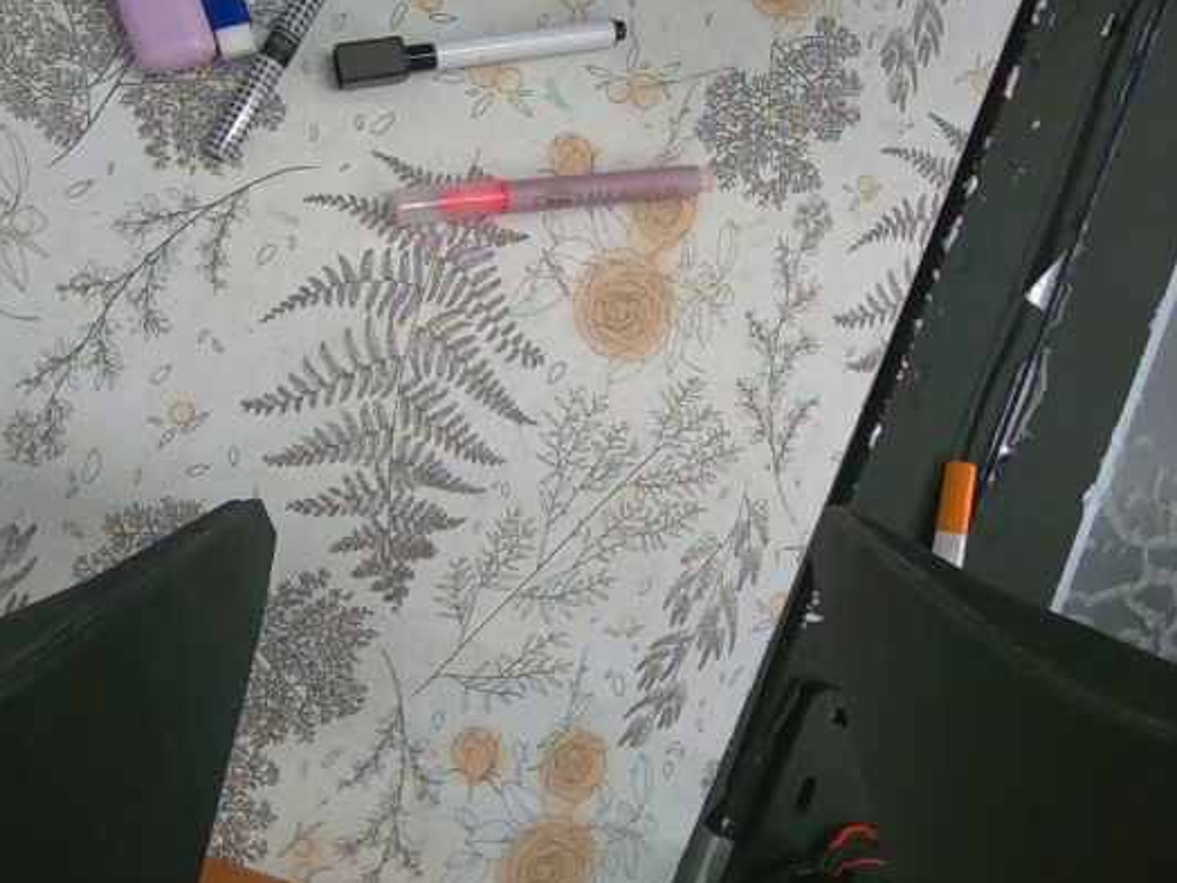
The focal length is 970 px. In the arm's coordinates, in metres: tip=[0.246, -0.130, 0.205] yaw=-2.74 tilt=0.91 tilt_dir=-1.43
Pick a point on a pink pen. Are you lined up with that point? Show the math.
Pink pen: at (546, 196)
Where the gripper would land if lowered vertically: (376, 454)
Error right in the image ≈ 0.057 m
Error up in the image ≈ 0.090 m
Image right, in the arm's axes = (cos(yaw), sin(yaw)) = (cos(-2.74), sin(-2.74)) = (-0.920, -0.391)
Image up, in the arm's axes = (-sin(yaw), cos(yaw)) = (0.391, -0.920)
Move = error right × image right + error up × image up = 0.057 × (-0.920, -0.391) + 0.090 × (0.391, -0.920) = (-0.017, -0.105) m
New position = tip + move = (0.246, -0.130) + (-0.017, -0.105) = (0.229, -0.235) m
Length of the move = √((-0.017)² + (-0.105)²) = 0.106 m
Lined up (within 0.02 m)? 0.106 ≥ 0.02, so no
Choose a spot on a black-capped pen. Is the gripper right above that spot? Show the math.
Black-capped pen: at (479, 55)
Where the gripper would land if lowered vertically: (376, 454)
Error right in the image ≈ 0.032 m
Error up in the image ≈ 0.137 m
Image right, in the arm's axes = (cos(yaw), sin(yaw)) = (cos(-2.74), sin(-2.74)) = (-0.920, -0.391)
Image up, in the arm's axes = (-sin(yaw), cos(yaw)) = (0.391, -0.920)
Move = error right × image right + error up × image up = 0.032 × (-0.920, -0.391) + 0.137 × (0.391, -0.920) = (0.024, -0.139) m
New position = tip + move = (0.246, -0.130) + (0.024, -0.139) = (0.270, -0.269) m
Length of the move = √(0.024² + (-0.139)²) = 0.141 m
Lined up (within 0.02 m)? 0.141 ≥ 0.02, so no
